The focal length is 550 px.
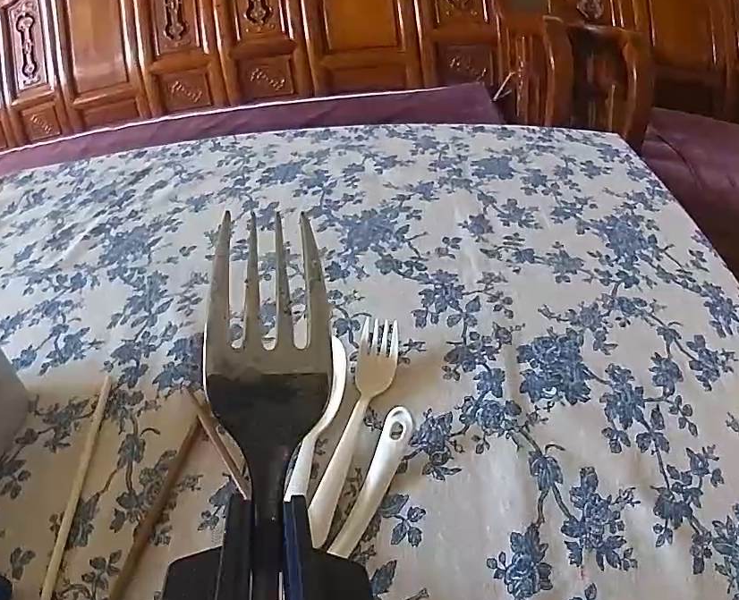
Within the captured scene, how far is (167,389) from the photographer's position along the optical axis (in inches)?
12.85

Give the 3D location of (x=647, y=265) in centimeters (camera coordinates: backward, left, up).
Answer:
(-41.7, -23.2, 3.5)

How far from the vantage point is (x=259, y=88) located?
1293 mm

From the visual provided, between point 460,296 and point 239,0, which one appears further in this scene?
point 239,0

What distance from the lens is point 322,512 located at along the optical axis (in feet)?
0.796

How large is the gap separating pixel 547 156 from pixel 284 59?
875 millimetres

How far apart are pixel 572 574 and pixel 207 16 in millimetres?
1400

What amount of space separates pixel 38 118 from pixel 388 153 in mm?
1279

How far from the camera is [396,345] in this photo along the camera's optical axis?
0.337 meters

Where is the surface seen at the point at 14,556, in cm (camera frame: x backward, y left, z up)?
(-22.3, 18.5, -13.3)

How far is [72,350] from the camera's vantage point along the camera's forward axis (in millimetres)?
366

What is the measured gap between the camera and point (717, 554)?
0.215 meters

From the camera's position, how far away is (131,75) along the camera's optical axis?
129.8cm

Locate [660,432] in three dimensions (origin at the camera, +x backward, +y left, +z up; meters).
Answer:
(-0.280, -0.171, -0.068)

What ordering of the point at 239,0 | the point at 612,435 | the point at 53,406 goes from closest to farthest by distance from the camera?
the point at 612,435 < the point at 53,406 < the point at 239,0

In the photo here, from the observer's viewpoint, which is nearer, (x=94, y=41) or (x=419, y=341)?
(x=419, y=341)

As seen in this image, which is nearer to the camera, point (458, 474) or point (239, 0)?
point (458, 474)

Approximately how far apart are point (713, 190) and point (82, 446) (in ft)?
2.971

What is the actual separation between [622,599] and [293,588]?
196mm

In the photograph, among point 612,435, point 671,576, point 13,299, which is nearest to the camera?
point 671,576

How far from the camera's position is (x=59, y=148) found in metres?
1.233

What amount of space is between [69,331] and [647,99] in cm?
79.4

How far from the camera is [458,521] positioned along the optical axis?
245mm
